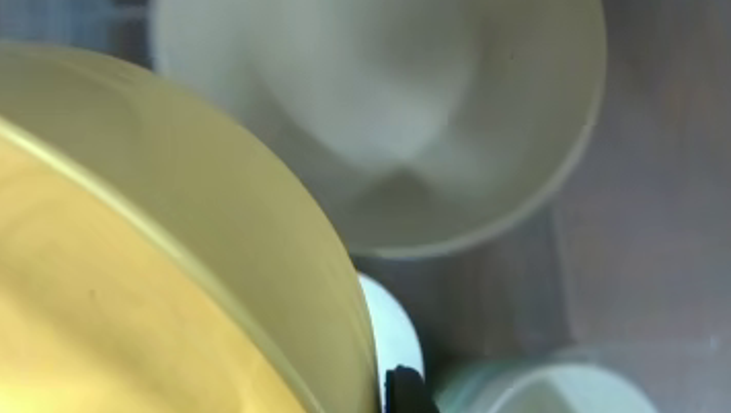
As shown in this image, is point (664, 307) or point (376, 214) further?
point (664, 307)

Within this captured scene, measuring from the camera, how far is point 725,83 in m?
0.41

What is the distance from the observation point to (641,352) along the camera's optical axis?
378 mm

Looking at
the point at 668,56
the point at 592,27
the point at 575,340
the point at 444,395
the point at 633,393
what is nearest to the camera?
the point at 633,393

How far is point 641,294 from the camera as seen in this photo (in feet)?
1.25

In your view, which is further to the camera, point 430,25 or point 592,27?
point 430,25

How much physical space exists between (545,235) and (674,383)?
113 millimetres

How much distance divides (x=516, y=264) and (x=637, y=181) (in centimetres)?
9.3

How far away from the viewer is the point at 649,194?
391mm

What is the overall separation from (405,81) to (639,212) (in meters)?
0.16

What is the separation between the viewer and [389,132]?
33.8 cm

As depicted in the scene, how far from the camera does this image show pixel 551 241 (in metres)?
0.37

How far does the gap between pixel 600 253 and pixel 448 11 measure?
0.16 metres

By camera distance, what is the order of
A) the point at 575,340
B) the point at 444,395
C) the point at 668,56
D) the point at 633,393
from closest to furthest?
1. the point at 633,393
2. the point at 444,395
3. the point at 575,340
4. the point at 668,56

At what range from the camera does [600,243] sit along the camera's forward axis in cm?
38.1

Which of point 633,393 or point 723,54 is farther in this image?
point 723,54

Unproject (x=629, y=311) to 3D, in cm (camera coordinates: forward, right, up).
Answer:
(37.9, 15.1, -5.9)

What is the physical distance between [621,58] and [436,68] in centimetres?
13.4

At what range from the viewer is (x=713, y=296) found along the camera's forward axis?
15.38 inches

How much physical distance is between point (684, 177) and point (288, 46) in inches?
9.79

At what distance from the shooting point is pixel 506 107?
0.33 m

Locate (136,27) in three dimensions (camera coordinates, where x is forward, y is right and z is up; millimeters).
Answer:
(347, -120, 94)

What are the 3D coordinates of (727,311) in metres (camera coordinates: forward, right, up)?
(0.391, 0.215, -0.062)
